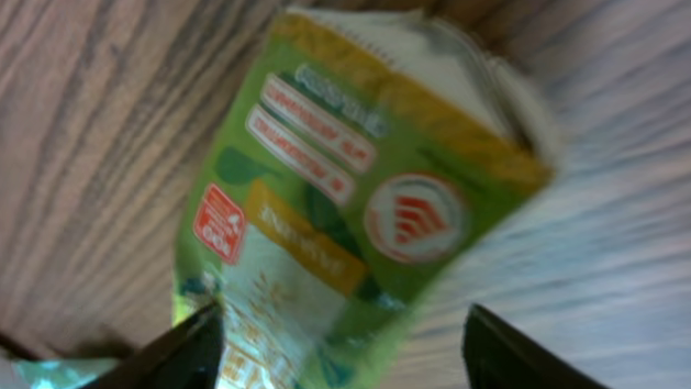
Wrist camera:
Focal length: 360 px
Query: Check which of pixel (650, 119) and pixel (494, 282) is farther from the camera.
[A] pixel (650, 119)
[B] pixel (494, 282)
Result: [B]
Query: Distance of pixel (320, 167) from the lens?
[A] 72 mm
[B] 41 mm
[C] 127 mm
[D] 23 mm
Result: [A]
Query: Checking: how far is pixel (565, 354) from my camera right now?
[A] 23 mm
[B] 72 mm
[C] 41 mm
[D] 127 mm
Result: [D]
Query: What's the spatial distance between pixel (565, 354) and pixel (494, 282)?
[A] 11 mm
[B] 41 mm
[C] 22 mm
Result: [B]
Query: What's the spatial distance between pixel (650, 119) and pixel (320, 167)?
[A] 48 mm
[B] 81 mm
Result: [B]
Query: Are the camera and pixel (430, 19) separated by more than 58 mm?
[A] Yes
[B] No
Result: [A]
Query: How far from the camera would you say pixel (246, 241) is?
[A] 129 mm
[B] 83 mm
[C] 200 mm
[D] 54 mm
Result: [B]
